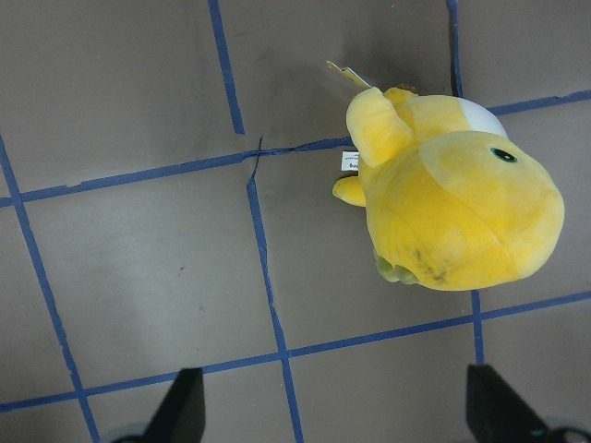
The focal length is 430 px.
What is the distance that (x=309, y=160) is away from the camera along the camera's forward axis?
0.456 m

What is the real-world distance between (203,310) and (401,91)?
1.026 feet

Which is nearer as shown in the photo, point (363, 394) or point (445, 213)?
point (445, 213)

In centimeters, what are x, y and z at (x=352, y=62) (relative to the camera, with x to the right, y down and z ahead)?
(5.7, -16.4, 43.7)

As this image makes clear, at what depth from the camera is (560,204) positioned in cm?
26.0

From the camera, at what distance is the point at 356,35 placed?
1.418ft

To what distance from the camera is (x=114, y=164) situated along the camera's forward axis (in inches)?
17.51

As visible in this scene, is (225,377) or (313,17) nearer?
(313,17)

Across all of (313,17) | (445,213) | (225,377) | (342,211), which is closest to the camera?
(445,213)

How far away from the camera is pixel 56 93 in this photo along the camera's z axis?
42.6 cm

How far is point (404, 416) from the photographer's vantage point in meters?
0.529

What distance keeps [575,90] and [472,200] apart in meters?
0.310

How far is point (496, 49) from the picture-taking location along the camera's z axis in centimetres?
44.4

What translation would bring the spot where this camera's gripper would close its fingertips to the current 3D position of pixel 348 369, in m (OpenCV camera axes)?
(0.050, 0.117, 0.351)

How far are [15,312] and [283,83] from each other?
384 mm

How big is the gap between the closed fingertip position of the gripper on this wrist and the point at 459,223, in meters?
0.140

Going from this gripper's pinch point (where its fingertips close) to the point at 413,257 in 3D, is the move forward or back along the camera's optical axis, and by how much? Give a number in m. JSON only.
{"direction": "forward", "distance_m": 0.115}

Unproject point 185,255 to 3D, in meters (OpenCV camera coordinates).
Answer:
(-0.122, 0.035, 0.470)

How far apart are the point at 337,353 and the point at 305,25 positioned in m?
0.363

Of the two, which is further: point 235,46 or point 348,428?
point 348,428

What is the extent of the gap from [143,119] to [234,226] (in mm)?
144

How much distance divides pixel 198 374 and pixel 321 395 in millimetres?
411

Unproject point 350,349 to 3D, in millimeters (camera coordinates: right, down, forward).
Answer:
(63, 149, 506)

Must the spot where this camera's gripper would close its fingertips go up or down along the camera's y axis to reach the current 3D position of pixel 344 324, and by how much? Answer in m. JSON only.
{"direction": "down", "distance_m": 0.060}

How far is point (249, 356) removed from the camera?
0.500 meters

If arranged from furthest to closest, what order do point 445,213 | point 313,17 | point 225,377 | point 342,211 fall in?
point 225,377, point 342,211, point 313,17, point 445,213

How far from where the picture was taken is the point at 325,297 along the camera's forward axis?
19.30 inches
